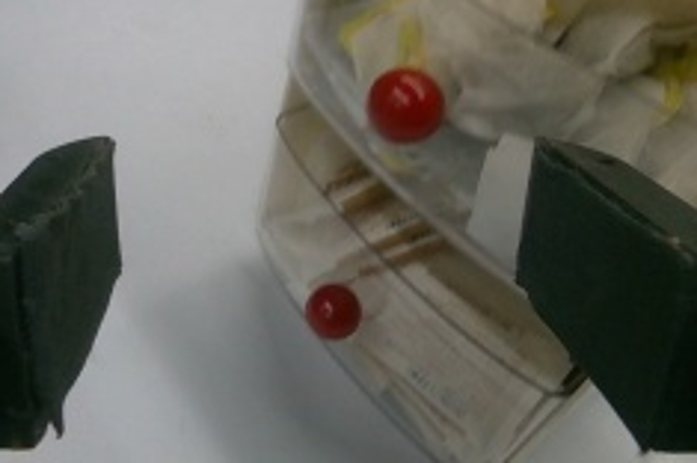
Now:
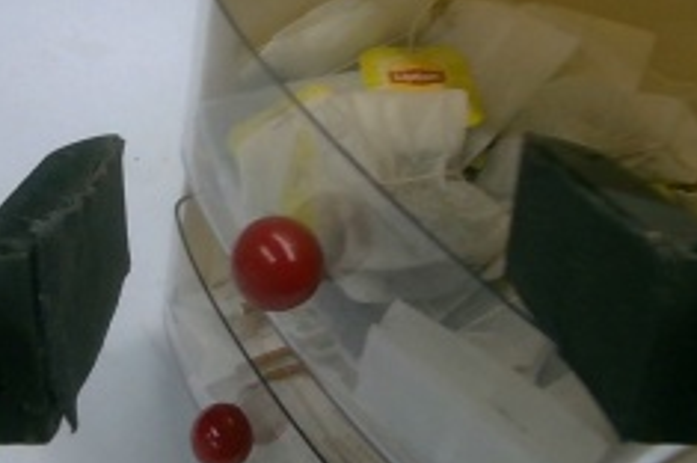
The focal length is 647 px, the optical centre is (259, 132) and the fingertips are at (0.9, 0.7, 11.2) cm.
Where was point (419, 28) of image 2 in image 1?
out of view
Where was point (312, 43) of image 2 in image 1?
out of view
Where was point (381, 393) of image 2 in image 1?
[494, 216]
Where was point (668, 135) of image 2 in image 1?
out of view
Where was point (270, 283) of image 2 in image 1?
[404, 119]
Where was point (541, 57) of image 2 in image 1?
out of view
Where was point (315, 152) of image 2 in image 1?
[420, 32]
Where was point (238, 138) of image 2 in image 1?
[348, 33]
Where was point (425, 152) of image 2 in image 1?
[514, 28]
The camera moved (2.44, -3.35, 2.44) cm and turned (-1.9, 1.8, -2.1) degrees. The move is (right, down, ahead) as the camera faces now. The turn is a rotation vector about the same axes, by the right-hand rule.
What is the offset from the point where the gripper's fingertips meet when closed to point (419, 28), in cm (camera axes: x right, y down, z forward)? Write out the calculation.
Same point in image 1: out of view, so can't triangulate
Depth ≈ 16.7 cm
Right of the camera = (x - centre x) · depth / focal length = (419 - 259) · 16.7 / 647 = 4.1 cm
Down from the camera = (y - centre y) · depth / focal length = (28 - 132) · 16.7 / 647 = -2.7 cm
Offset = (right, down, depth) - fingertips = (4.1, -2.7, 16.7) - (0.9, 0.7, 11.2) = (3.2, -3.4, 5.5) cm
Between the fingers? no
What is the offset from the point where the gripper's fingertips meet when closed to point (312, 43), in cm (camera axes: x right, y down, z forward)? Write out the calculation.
Same point in image 1: out of view, so can't triangulate
Depth ≈ 15.8 cm
Right of the camera = (x - centre x) · depth / focal length = (312 - 259) · 15.8 / 647 = 1.3 cm
Down from the camera = (y - centre y) · depth / focal length = (43 - 132) · 15.8 / 647 = -2.2 cm
Offset = (right, down, depth) - fingertips = (1.3, -2.2, 15.8) - (0.9, 0.7, 11.2) = (0.4, -2.9, 4.6) cm
Between the fingers? no
